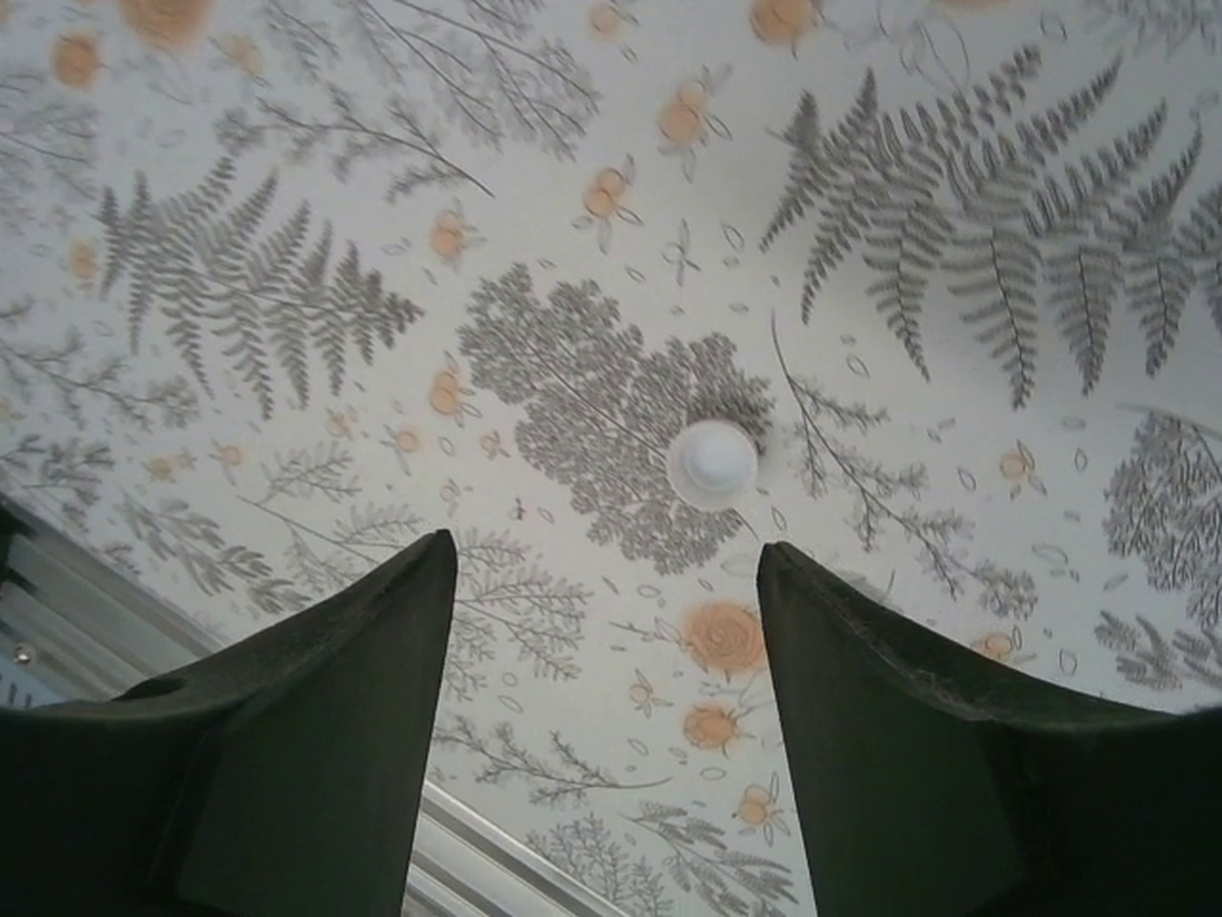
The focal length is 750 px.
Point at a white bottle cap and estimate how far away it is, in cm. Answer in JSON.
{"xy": [713, 463], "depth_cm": 26.6}
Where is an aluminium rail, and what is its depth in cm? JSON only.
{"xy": [478, 841], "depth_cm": 33.5}
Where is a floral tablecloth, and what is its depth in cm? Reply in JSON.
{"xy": [287, 287], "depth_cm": 30.3}
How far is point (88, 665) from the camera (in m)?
0.383
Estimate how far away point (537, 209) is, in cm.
26.7
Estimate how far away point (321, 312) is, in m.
0.301
